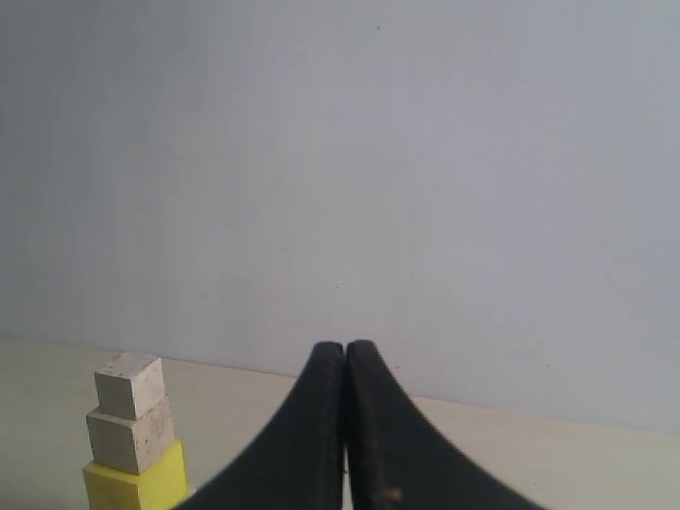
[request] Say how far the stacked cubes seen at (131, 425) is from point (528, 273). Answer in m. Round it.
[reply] Approx. 0.52 metres
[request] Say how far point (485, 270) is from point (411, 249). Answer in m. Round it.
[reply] Approx. 0.10 metres
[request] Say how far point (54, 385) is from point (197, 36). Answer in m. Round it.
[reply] Approx. 0.61 metres
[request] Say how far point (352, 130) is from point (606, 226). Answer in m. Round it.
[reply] Approx. 0.35 metres
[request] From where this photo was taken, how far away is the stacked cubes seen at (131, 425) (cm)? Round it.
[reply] Approx. 45 centimetres
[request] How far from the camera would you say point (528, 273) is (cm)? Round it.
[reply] Approx. 71 centimetres
